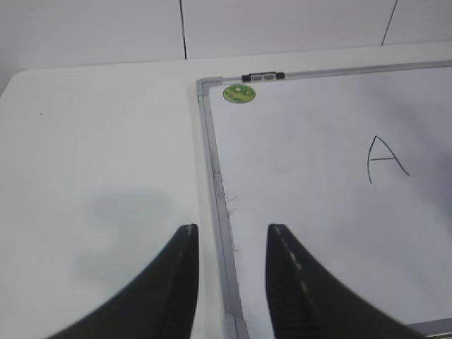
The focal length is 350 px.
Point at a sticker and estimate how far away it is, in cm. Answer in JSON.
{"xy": [239, 93], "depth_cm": 58.0}
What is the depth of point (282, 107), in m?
0.555
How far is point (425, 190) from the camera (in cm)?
43.7
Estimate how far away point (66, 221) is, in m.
0.412
